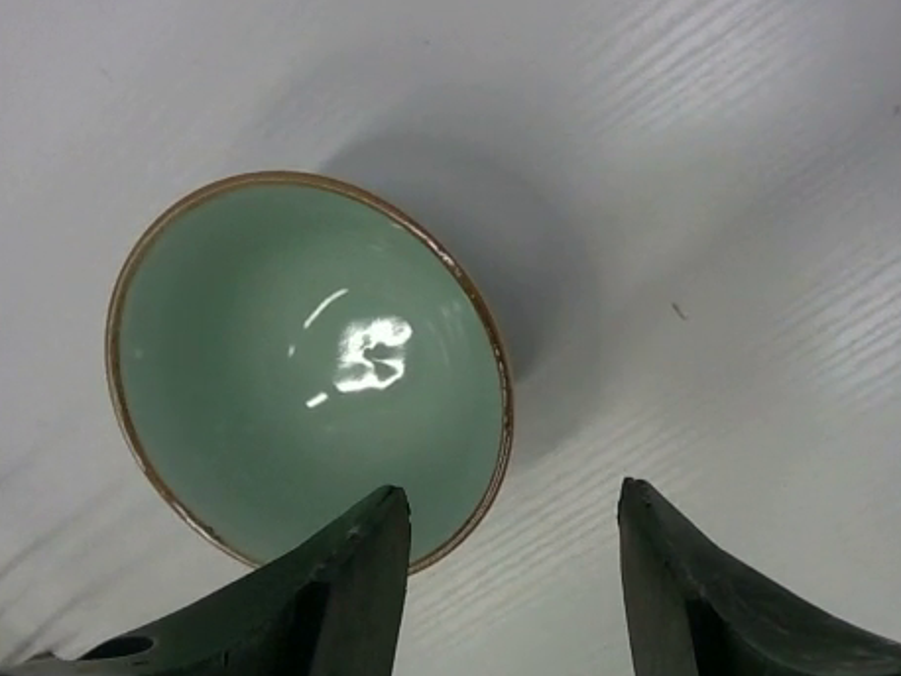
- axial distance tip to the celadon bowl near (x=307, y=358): 9.9 cm
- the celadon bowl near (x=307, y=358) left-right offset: Left by 7.4 cm
